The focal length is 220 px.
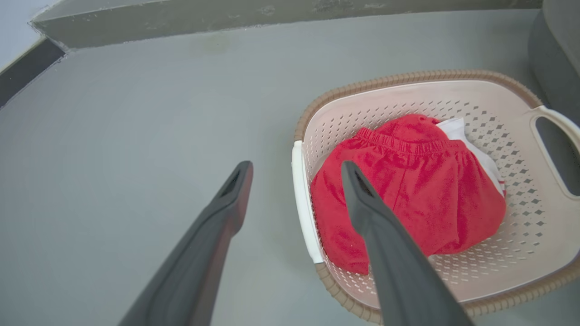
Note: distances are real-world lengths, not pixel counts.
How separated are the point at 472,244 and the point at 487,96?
179mm

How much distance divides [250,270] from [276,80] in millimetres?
327

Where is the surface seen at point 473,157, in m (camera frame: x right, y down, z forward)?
(0.235, 0.003, 0.276)

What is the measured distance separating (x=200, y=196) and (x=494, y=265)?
0.38 metres

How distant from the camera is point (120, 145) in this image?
0.38 meters

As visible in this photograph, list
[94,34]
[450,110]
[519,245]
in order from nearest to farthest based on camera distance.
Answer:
[519,245] < [450,110] < [94,34]

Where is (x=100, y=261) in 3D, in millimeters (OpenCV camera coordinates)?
(-287, 161, 322)

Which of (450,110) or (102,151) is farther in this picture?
(102,151)

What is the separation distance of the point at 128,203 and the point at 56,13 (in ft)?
1.31

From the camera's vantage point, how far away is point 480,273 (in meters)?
0.21

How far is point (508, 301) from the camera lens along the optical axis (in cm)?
17.0

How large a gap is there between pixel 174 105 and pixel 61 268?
31.4 centimetres

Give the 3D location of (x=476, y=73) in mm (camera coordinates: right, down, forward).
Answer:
(216, -95, 247)

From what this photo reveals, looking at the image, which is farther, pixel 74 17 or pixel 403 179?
pixel 74 17

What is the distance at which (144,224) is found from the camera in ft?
1.11

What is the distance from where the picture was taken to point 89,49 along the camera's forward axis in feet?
1.50

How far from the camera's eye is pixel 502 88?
24.8 cm

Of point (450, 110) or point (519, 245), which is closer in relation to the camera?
point (519, 245)

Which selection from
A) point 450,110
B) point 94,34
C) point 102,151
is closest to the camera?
point 450,110

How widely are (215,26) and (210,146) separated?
263mm

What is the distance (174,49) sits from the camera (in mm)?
450

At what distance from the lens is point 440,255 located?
258mm

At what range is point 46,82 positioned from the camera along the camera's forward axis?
433 millimetres
